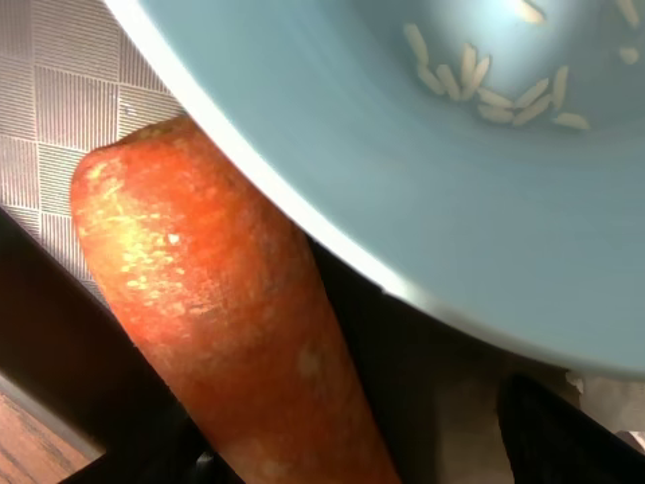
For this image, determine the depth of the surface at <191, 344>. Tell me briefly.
Depth: 2.5 inches.
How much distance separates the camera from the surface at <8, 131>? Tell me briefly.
Around 3.0 inches.
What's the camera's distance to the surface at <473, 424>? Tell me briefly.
About 4.0 inches from the camera.
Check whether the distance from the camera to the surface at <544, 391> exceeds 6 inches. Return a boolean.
False
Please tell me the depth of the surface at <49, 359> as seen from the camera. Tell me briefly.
3.2 inches.
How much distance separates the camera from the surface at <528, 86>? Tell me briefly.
2.7 inches, roughly.
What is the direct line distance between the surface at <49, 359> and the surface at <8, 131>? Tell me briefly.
Around 1.5 inches.
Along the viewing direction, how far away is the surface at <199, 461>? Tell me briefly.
Depth: 3.2 inches.
